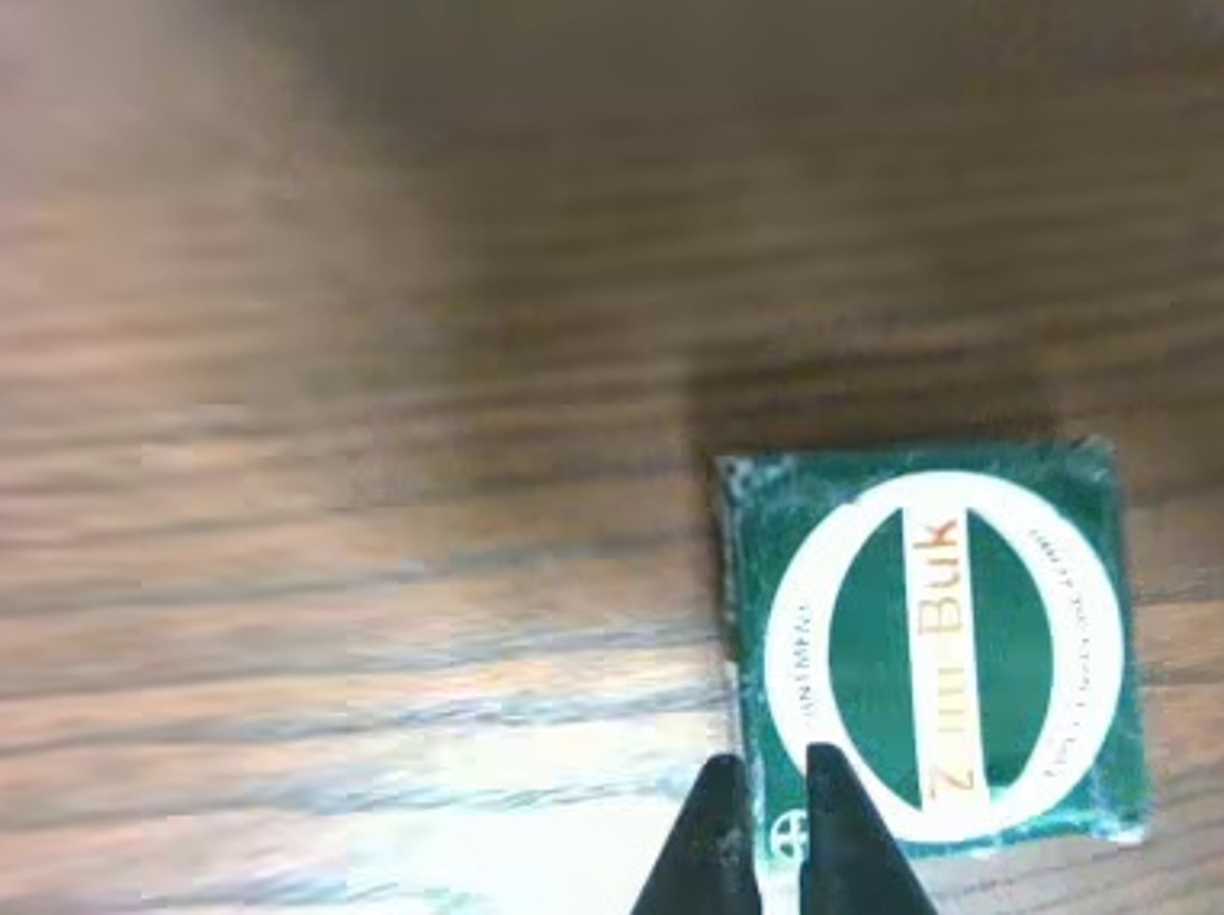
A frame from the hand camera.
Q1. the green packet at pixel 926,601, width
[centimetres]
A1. about 6.1 centimetres

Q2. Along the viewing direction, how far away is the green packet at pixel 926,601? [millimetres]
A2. about 156 millimetres

